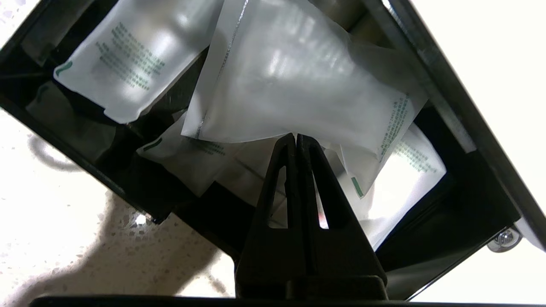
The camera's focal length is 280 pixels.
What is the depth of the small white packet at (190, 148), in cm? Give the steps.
Physical span ≈ 3.4 cm
Edges: (165, 131), (221, 170)
Span in the image = √((221 - 165)² + (170 - 131)²) = 68 px
Depth = focal length · physical span / span in the image = 280 · 3.4 / 68 = 14.0 cm
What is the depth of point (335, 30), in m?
0.12
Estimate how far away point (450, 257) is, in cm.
14.5
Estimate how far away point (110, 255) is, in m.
0.18
